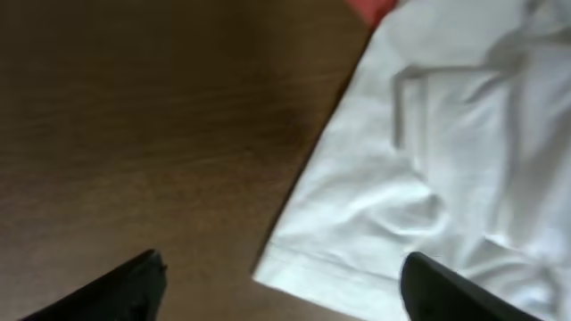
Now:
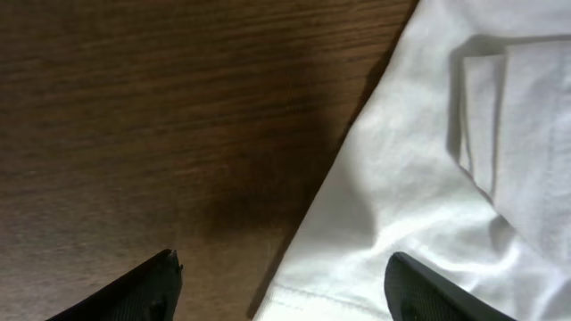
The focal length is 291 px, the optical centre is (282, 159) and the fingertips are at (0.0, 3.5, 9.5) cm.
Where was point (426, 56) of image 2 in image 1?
[375, 79]
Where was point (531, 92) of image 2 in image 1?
[443, 104]
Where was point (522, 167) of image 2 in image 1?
[441, 156]
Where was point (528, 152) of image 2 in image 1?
[445, 146]
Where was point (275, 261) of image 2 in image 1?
[271, 224]
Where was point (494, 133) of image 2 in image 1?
[422, 132]
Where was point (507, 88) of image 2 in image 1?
[427, 101]
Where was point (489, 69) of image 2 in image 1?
[416, 89]
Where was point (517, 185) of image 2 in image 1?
[439, 169]
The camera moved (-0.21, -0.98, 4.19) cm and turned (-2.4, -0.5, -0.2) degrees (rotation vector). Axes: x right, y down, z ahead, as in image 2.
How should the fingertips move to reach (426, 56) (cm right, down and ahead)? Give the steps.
In image 1: (375, 79)
Lens distortion: small
Without the rotation = (375, 79) rotated by (2.4, 0.5, 0.2) degrees = (379, 66)
Parallax in x = 379 - 426 = -47 px
Pixels from centre = 379 - 282 = 97 px
Depth = (focal length * move right - pixels from centre * move ahead) / parallax = (291 * (-0.21) - 97 * 4.19) / (-47) = (-61.11 - 406.43) / (-47) = -467.54 / (-47) = 9.9 cm
Right of the camera = (x - centre x) * depth / focal length = (426 - 282) * 9.9 / 291 = 4.9 cm
Down from the camera = (y - centre y) * depth / focal length = (56 - 159) * 9.9 / 291 = -3.5 cm
From the fingertips = (right, down, depth) - fingertips = (4.9, -3.5, 9.9) - (0.0, 3.5, 9.5) = (4.9, -7.0, 0.4) cm
Is that point where the fingertips would close? no
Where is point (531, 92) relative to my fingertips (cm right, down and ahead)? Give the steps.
In image 1: (443, 104)
Lens distortion: small
Without the rotation = (443, 104) rotated by (2.4, 0.5, 0.2) degrees = (448, 92)
Parallax in x = 448 - 531 = -83 px
Pixels from centre = 448 - 282 = 166 px
Depth = (focal length * move right - pixels from centre * move ahead) / parallax = (291 * (-0.21) - 166 * 4.19) / (-83) = (-61.11 - 695.54) / (-83) = -756.65 / (-83) = 9.1 cm
Right of the camera = (x - centre x) * depth / focal length = (531 - 282) * 9.1 / 291 = 7.8 cm
Down from the camera = (y - centre y) * depth / focal length = (92 - 159) * 9.1 / 291 = -2.1 cm
From the fingertips = (right, down, depth) - fingertips = (7.8, -2.1, 9.1) - (0.0, 3.5, 9.5) = (7.8, -5.6, -0.4) cm
Is that point where the fingertips would close? no
